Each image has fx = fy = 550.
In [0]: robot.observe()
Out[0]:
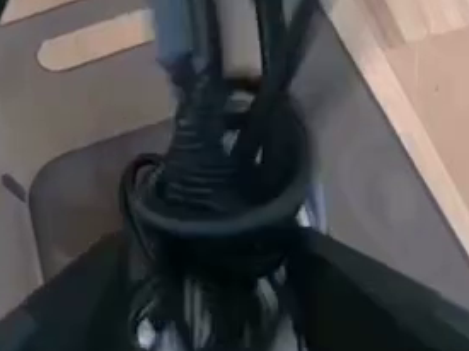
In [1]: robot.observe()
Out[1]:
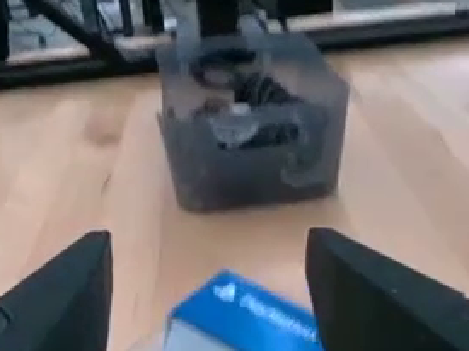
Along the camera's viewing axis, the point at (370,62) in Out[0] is 27 cm out.
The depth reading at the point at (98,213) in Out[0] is 24 cm.
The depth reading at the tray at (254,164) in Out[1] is 40 cm.
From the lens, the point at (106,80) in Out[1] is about 71 cm away.
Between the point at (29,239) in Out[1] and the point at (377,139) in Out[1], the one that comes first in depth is the point at (29,239) in Out[1].
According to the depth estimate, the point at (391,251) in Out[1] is 35 cm from the camera.
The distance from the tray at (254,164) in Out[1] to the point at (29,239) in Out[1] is 17 cm.
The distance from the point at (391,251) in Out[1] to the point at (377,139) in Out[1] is 17 cm.
